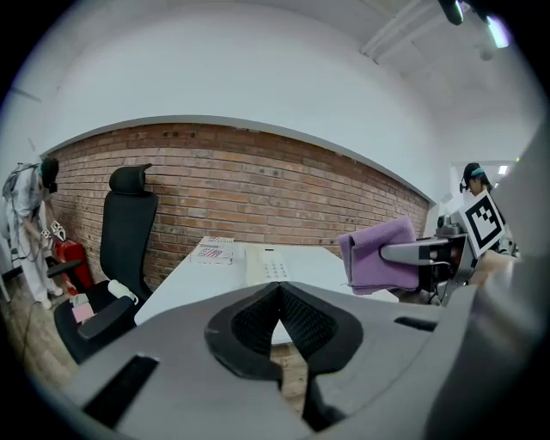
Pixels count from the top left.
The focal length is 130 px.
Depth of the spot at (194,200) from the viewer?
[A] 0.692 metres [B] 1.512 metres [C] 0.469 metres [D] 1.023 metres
[A] 0.692 metres

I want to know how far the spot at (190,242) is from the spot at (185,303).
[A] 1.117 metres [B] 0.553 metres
[B] 0.553 metres

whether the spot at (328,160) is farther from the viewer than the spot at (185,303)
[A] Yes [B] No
[A] Yes

